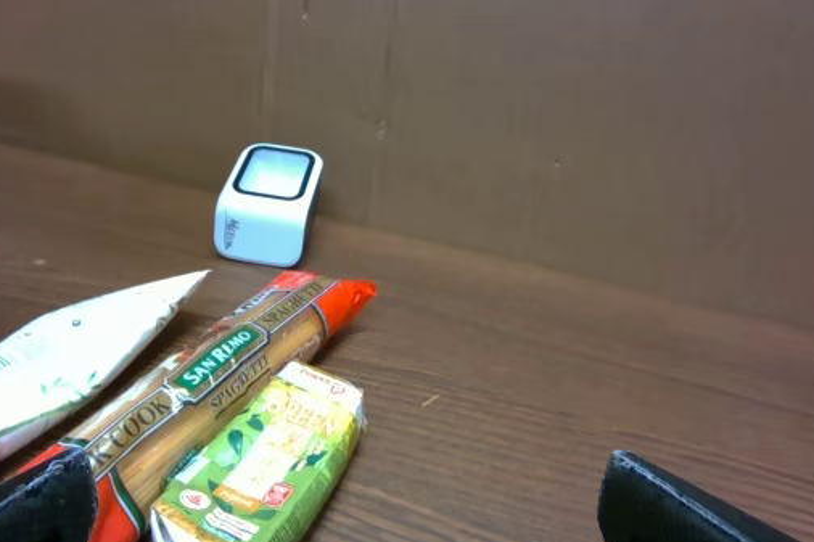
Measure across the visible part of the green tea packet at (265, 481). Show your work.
True span ≈ 6.7 cm
Opposite edges: (211, 441), (313, 517)
Apparent span = √((313 - 211)² + (517 - 441)²) = 127 px
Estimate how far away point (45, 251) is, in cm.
49.9
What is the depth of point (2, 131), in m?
0.765
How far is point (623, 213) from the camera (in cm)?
54.3
